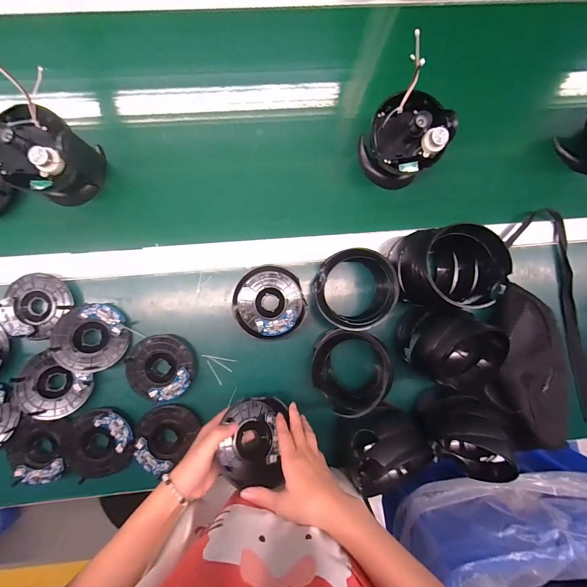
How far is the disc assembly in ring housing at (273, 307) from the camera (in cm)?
46.9
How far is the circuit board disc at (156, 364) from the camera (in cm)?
46.1
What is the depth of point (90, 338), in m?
0.445
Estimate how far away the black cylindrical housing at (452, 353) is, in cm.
44.5
